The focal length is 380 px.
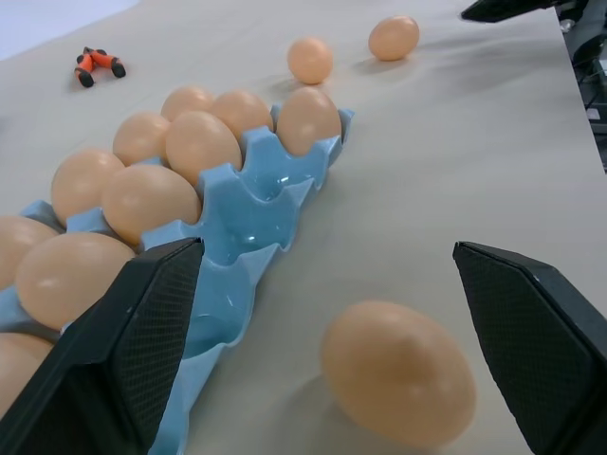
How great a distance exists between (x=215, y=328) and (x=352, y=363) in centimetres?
6.0

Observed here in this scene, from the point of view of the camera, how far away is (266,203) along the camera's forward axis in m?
0.18

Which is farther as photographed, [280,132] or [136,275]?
[280,132]

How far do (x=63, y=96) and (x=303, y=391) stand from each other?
1.473 feet

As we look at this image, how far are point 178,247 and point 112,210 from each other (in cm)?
9.1

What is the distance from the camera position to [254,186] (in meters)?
0.21

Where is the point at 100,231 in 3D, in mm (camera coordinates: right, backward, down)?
(-89, -162, 1)

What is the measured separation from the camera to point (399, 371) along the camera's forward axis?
0.11 meters

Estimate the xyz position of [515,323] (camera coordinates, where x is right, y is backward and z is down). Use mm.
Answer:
(42, -74, 19)

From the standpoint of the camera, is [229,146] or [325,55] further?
[325,55]

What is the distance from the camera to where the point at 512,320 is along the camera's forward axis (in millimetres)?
75

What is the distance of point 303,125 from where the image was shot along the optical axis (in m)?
0.22

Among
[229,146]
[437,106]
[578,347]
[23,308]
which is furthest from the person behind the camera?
[437,106]

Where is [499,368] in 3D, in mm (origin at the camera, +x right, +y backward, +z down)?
(42, -80, 30)

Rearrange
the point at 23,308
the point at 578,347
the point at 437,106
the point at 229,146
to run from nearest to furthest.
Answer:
the point at 578,347 < the point at 23,308 < the point at 229,146 < the point at 437,106

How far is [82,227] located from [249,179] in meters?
0.08

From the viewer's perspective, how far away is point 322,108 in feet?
0.72

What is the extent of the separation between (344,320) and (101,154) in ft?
0.50

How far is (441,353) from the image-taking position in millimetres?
113

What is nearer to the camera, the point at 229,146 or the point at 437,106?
the point at 229,146

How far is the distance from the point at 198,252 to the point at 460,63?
1.057 ft

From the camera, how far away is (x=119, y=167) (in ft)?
0.65

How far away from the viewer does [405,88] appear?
0.31 m
